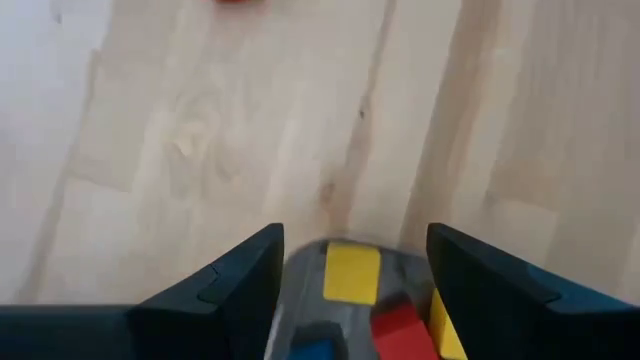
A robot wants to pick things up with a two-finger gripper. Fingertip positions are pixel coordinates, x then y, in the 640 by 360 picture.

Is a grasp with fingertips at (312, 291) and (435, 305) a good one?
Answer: No

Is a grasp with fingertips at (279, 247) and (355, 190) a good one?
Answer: No

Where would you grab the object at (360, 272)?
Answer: [[309, 260], [391, 266]]

